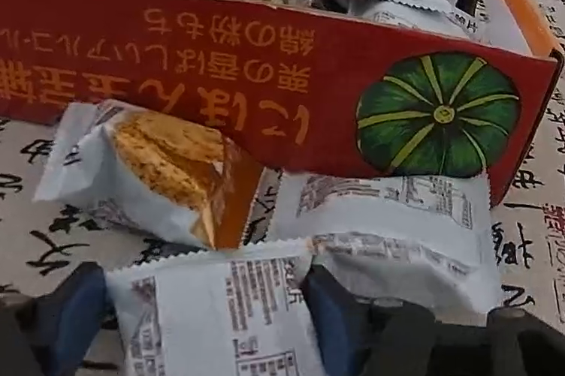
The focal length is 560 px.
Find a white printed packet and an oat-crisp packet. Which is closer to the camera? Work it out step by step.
White printed packet: pixel (220, 339), depth ≈ 11.5 cm
Oat-crisp packet: pixel (165, 177), depth ≈ 16.9 cm
Compare the depths: 11.5 < 16.9
Answer: white printed packet
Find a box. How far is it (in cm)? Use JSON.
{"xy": [307, 88], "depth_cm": 19.0}
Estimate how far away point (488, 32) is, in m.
0.23
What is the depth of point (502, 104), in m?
0.17
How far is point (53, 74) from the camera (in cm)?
21.6
